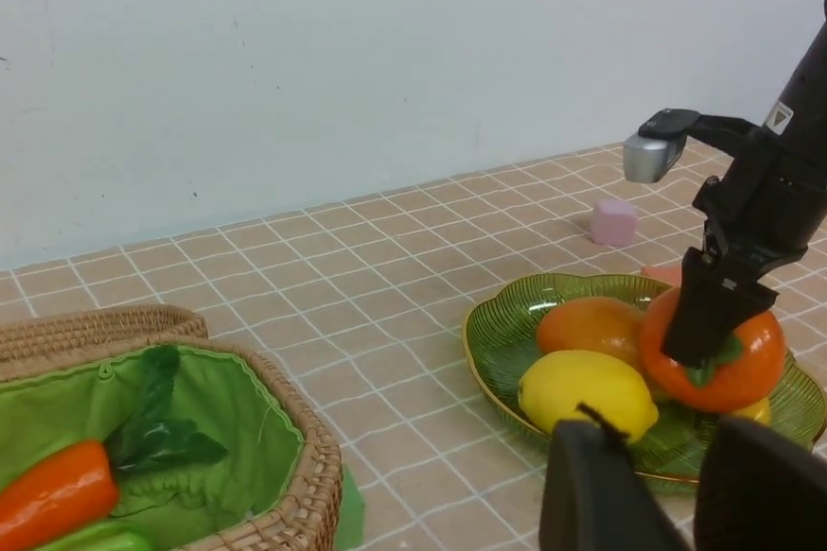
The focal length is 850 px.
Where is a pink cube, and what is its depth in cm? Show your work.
Pixel: (611, 221)
Edge pixels: (590, 219), (637, 226)
Span in the image = √((637 − 590)² + (226 − 219)²) = 48 px
Physical span ≈ 4.7 cm
Distance = focal length × physical span / span in the image = 850 × 4.7 / 48 = 83.2 cm
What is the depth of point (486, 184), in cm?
100.2
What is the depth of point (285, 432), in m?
0.41
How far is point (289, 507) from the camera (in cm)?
36.5
